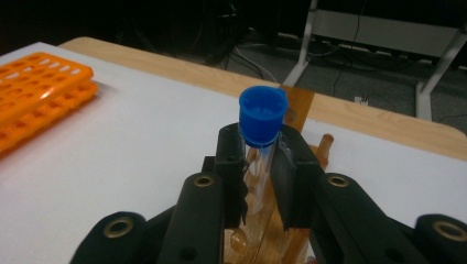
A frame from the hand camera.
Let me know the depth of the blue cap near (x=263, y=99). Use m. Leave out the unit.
0.075
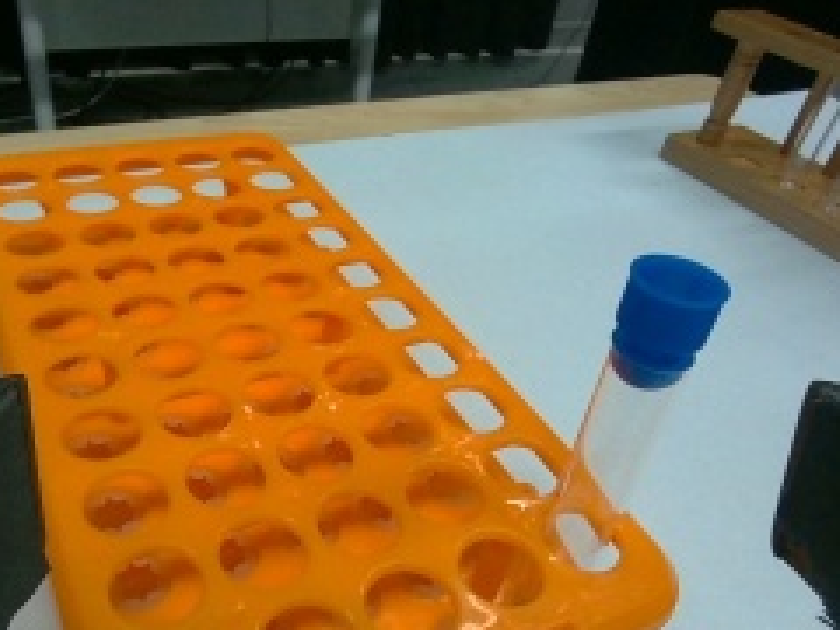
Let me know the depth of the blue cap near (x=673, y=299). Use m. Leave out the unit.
0.122
